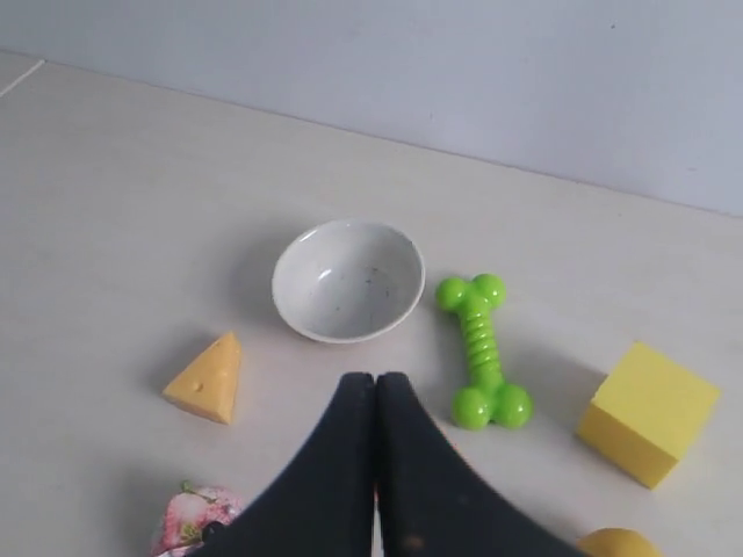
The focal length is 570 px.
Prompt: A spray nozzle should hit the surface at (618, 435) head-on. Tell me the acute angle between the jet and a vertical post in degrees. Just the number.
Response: 87

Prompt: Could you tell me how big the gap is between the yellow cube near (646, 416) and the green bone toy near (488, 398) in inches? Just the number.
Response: 1.3

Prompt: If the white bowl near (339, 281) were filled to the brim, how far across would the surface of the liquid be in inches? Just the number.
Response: 4.5

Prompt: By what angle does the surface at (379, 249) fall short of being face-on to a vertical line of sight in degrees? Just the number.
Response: 66

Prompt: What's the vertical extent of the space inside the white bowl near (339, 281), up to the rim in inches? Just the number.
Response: 1.8

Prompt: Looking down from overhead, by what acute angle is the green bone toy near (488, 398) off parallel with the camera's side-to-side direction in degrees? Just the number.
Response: 88

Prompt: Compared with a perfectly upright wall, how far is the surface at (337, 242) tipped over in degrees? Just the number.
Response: 23

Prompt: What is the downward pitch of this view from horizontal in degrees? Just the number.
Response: 54

